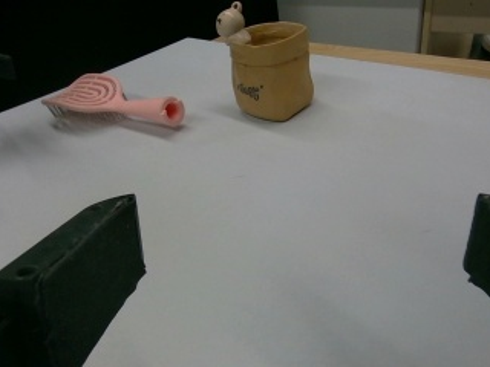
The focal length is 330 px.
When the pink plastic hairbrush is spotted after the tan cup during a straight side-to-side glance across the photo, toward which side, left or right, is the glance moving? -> left
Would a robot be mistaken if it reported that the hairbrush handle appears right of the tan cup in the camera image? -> yes
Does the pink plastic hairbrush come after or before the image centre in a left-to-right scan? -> before
